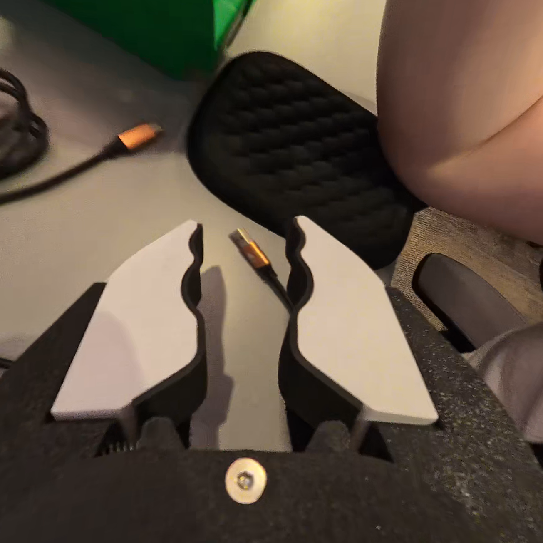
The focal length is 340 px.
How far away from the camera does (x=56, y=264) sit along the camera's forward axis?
0.180 metres

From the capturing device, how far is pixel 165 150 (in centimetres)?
21.3

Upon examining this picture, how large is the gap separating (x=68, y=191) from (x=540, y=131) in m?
0.273

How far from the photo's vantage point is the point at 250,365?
0.218 meters

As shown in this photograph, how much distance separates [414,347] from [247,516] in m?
0.050

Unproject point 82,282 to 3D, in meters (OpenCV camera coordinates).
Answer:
(-0.109, 0.005, 0.185)

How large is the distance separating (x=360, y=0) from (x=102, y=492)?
15.82 inches

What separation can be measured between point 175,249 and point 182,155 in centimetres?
13.7

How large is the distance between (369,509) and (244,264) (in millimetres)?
182

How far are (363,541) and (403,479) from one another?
0.036 feet

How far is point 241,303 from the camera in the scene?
0.726ft

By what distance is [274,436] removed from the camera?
0.718ft

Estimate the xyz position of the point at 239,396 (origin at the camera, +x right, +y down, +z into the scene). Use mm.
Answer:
(-21, 76, 213)

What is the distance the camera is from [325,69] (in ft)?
0.906

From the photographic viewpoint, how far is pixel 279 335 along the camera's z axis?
0.229 m

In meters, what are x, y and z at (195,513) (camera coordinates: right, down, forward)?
(-0.011, 0.033, 0.048)

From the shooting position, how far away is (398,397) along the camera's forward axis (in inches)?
2.72

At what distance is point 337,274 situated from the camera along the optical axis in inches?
3.91
